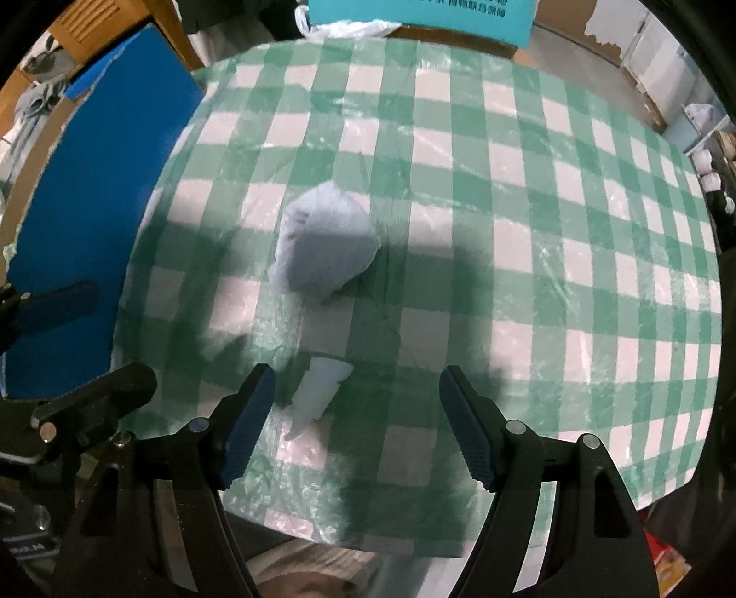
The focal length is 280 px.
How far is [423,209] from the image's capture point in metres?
0.17

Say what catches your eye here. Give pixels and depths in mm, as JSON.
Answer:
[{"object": "green checked tablecloth", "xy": [529, 193], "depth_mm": 170}, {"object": "rolled grey-blue sock", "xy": [323, 244], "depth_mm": 141}]

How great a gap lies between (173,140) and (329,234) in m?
0.20

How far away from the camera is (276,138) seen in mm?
184

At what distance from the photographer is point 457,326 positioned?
16.1 centimetres

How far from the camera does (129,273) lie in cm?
17.5

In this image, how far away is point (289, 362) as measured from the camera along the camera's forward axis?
0.526ft

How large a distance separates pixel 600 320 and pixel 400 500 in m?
0.18

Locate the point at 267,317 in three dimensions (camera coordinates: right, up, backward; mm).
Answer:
(-54, -12, -166)

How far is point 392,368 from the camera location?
15.7 centimetres

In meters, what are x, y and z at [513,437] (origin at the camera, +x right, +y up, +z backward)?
(0.045, -0.040, -0.065)

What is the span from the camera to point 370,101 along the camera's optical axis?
7.32 inches

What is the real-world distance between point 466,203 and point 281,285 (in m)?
0.13

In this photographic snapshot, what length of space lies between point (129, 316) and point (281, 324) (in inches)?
5.02

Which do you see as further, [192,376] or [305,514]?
[192,376]

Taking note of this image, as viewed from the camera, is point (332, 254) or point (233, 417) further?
point (332, 254)

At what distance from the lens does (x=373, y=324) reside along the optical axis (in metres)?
0.16

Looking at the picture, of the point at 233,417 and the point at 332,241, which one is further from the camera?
the point at 332,241
